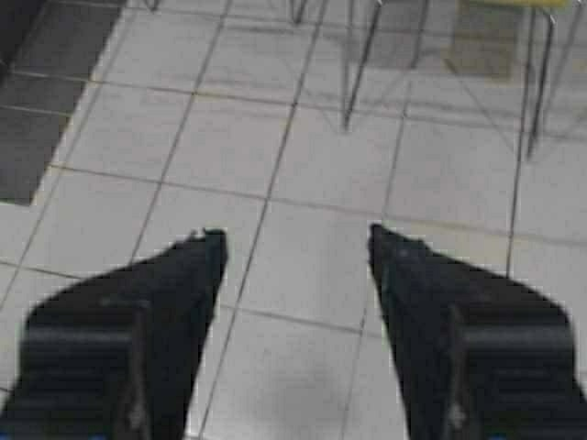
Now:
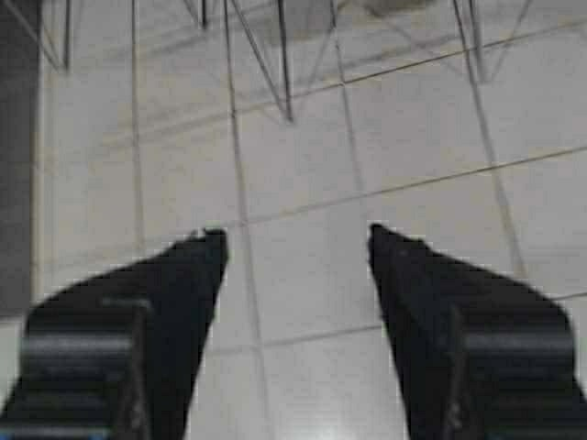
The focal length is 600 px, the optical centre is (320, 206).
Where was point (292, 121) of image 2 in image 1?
[346, 131]
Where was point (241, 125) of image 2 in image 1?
[298, 116]
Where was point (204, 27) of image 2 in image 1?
[296, 25]
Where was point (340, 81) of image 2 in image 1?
[402, 114]
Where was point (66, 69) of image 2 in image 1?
[153, 12]
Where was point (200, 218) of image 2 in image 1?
[228, 180]
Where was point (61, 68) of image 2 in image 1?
[149, 9]
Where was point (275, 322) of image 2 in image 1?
[264, 299]
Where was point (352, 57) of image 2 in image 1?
[420, 98]
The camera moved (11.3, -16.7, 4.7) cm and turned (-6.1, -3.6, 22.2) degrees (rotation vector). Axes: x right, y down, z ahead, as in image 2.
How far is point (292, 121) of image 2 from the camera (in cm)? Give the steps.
In image 1: (346, 131)
Lens distortion: small
Corrected for the turn = (346, 131) rotated by (6.1, 3.6, -22.2) degrees = (340, 55)
Disparity in y = 55 - 121 = -66 px
Pixels from centre = 55 - 206 = -151 px
Depth = (focal length * move down - pixels from centre * move ahead) / disparity = (600 * (-16.7) - (-151) * 4.7) / (-66) = (-10020 - (-709.7)) / (-66) = -9310.3 / (-66) = 141.1 cm
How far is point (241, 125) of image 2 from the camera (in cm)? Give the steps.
In image 1: (298, 116)
Lens distortion: small
Corrected for the turn = (298, 116) rotated by (6.1, 3.6, -22.2) degrees = (289, 59)
Disparity in y = 59 - 125 = -66 px
Pixels from centre = 59 - 206 = -147 px
Depth = (focal length * move down - pixels from centre * move ahead) / disparity = (600 * (-16.7) - (-147) * 4.7) / (-66) = (-10020 - (-690.9)) / (-66) = -9329.1 / (-66) = 141.3 cm
